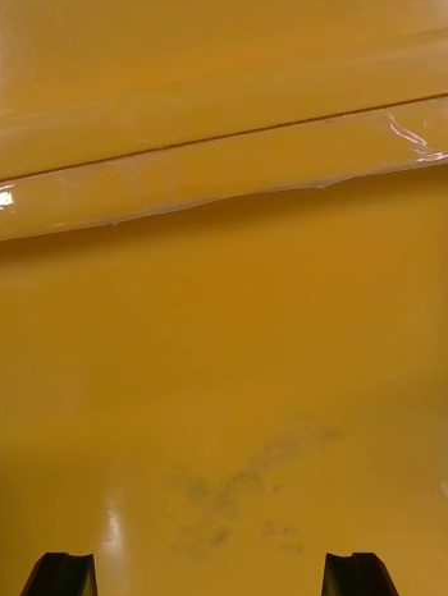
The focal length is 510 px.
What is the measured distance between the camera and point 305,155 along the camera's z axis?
13.4 centimetres

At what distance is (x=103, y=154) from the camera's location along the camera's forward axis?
13.4cm

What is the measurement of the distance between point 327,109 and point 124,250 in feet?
0.339

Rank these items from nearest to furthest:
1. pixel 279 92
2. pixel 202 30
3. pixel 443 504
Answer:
pixel 279 92, pixel 202 30, pixel 443 504

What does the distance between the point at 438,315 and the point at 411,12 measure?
0.377ft

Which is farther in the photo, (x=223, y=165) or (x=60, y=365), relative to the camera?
(x=60, y=365)

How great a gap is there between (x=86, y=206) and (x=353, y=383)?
0.139 metres

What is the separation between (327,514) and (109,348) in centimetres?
12.9

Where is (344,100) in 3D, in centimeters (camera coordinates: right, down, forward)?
(3.1, -5.0, 13.1)

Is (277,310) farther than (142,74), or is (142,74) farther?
(277,310)

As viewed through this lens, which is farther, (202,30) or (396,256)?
(396,256)

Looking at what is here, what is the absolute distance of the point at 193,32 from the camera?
0.186 meters

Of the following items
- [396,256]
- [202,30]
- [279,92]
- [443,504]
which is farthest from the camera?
[443,504]

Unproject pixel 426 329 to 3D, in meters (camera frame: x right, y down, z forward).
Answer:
(0.085, 0.013, 0.214)

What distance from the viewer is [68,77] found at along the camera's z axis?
189 mm

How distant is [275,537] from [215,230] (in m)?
0.150

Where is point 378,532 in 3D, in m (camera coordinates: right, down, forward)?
(0.074, 0.113, 0.238)

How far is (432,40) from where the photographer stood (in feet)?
0.423

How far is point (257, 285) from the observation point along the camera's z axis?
0.209 metres

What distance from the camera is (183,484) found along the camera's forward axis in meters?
0.231

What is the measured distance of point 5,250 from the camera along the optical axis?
0.205 m

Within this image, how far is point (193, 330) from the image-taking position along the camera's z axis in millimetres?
213

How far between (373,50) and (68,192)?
0.086 metres
